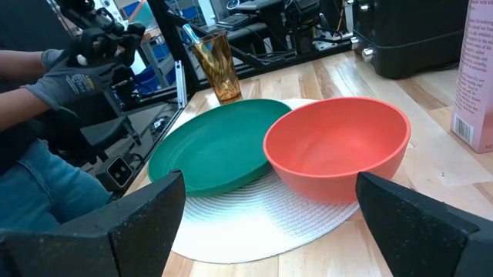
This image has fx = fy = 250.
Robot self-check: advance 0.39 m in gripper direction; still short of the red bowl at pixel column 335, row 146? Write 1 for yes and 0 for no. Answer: 0
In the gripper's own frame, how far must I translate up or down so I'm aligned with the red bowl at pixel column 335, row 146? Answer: down 0.068 m
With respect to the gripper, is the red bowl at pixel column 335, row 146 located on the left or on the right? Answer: right
